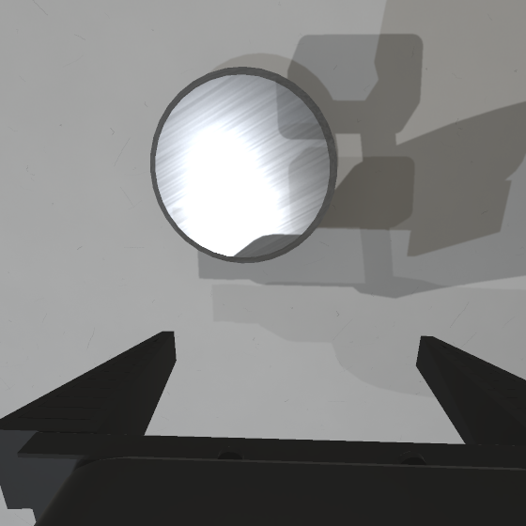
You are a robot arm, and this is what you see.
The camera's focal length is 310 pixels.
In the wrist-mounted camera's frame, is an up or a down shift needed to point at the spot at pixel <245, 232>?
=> Head up to aim at the spot at pixel <245, 232>.
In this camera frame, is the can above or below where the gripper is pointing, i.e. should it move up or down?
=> Go up.
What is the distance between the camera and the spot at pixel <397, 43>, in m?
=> Looks like 0.149m.
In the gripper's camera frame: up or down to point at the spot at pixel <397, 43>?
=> Move up in the image.
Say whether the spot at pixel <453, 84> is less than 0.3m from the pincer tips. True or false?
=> true
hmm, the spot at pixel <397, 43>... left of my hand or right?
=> Pretty sure it's right.
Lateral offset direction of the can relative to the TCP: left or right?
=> It's left for the can.
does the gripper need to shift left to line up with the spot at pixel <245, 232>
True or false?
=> true
